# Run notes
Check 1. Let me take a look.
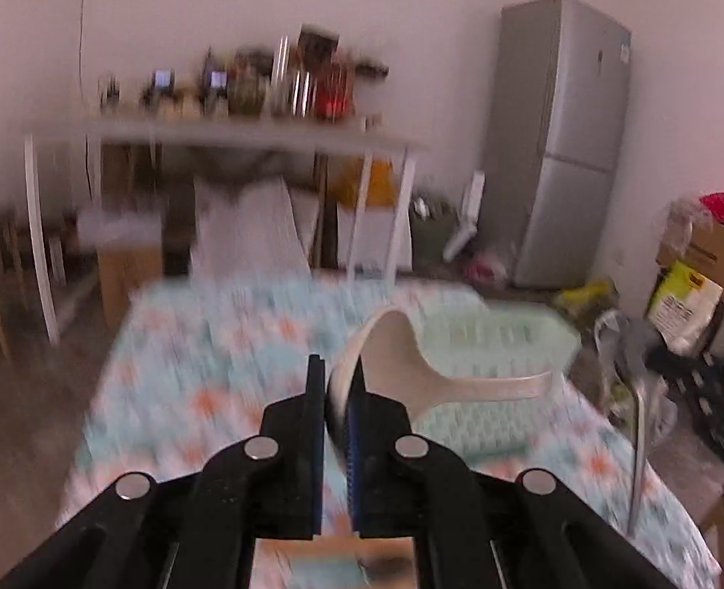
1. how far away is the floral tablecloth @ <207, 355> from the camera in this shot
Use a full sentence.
The distance between the lens and the floral tablecloth @ <207, 355> is 0.42 m.
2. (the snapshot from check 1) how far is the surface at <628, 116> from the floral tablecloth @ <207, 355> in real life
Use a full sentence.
Measured point to point, the floral tablecloth @ <207, 355> and the surface at <628, 116> are 2.47 m apart.
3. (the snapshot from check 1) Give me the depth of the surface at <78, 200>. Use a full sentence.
The image puts the surface at <78, 200> at a depth of 1.87 m.
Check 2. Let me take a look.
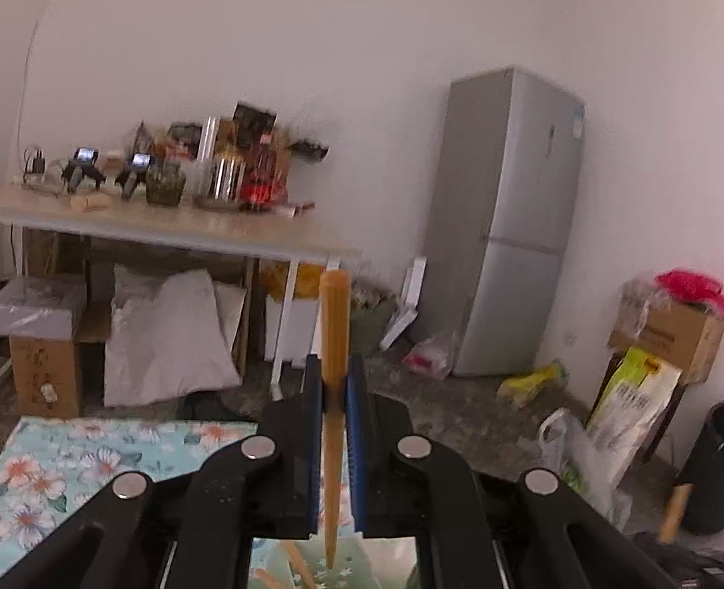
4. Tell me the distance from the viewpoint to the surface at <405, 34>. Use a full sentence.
The camera is separated from the surface at <405, 34> by 2.02 m.
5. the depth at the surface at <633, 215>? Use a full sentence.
The surface at <633, 215> has a depth from the camera of 1.70 m.
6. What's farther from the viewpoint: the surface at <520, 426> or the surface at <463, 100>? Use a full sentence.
Between the surface at <463, 100> and the surface at <520, 426>, the one that lies farther from the camera is the surface at <463, 100>.
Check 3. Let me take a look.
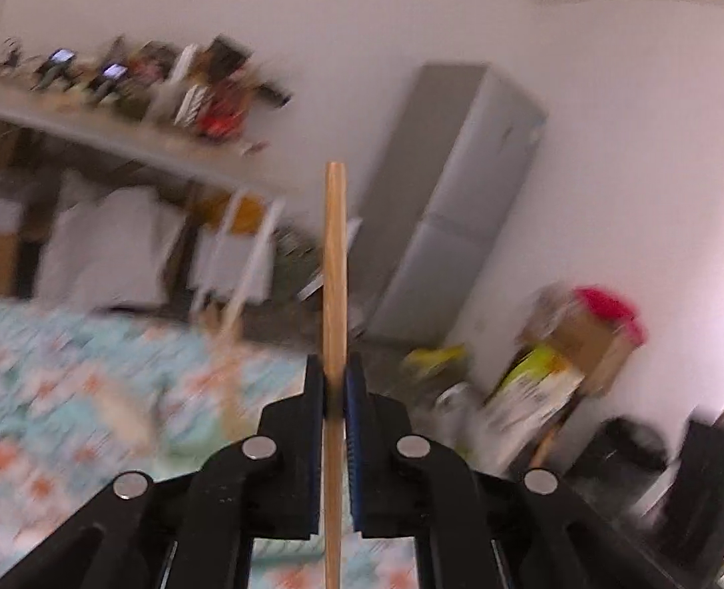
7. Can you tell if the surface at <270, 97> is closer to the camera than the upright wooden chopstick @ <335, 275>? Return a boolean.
False
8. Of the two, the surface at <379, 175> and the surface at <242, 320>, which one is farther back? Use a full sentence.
As for the surface at <379, 175> and the surface at <242, 320>, the farther away is the surface at <379, 175>.
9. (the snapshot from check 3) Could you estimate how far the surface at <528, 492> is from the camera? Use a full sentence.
The surface at <528, 492> lies at roughly 0.07 m from the camera.
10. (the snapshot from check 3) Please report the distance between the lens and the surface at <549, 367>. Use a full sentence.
The distance from the camera to the surface at <549, 367> is 1.54 m.
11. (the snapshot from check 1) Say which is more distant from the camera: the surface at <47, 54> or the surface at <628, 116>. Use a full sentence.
Of the surface at <47, 54> and the surface at <628, 116>, the one with the larger depth is the surface at <628, 116>.
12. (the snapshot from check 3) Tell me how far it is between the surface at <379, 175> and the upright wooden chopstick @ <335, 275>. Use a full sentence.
Between the surface at <379, 175> and the upright wooden chopstick @ <335, 275>, the distance is 2.33 m.
